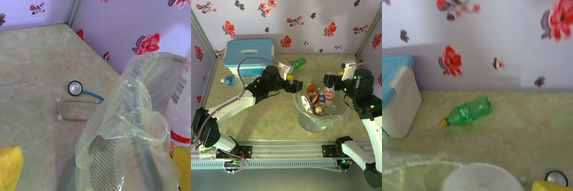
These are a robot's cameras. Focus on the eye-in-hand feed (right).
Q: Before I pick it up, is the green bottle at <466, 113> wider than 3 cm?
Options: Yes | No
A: Yes
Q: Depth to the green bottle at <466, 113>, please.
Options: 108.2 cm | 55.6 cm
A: 55.6 cm
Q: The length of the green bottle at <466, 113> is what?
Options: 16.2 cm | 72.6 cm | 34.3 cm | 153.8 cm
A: 16.2 cm
